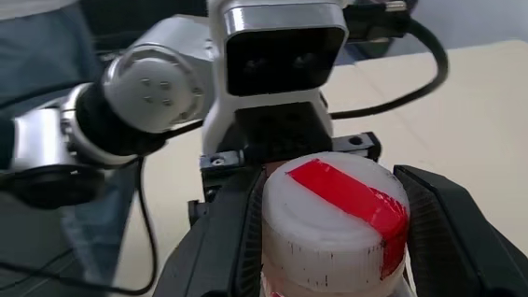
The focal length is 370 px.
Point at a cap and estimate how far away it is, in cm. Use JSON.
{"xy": [337, 210], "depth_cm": 8.1}
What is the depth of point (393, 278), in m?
0.082
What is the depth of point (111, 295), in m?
0.327
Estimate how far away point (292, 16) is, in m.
0.112
